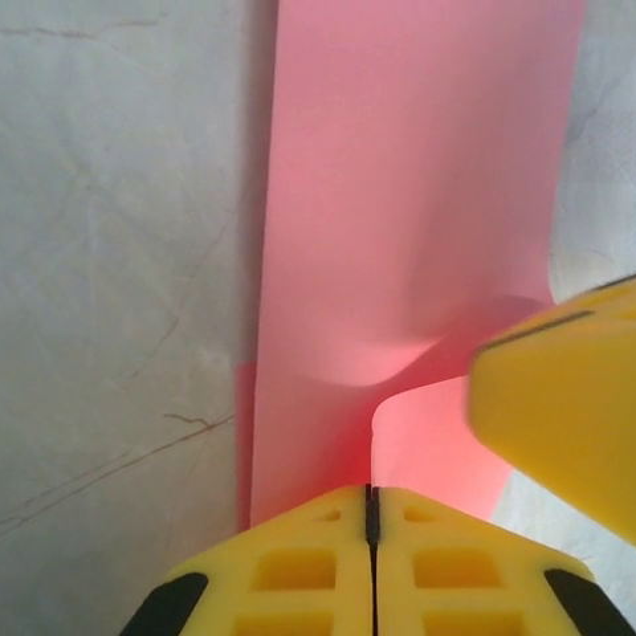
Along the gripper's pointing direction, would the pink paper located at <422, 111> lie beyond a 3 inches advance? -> No
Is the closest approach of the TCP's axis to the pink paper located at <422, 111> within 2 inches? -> No
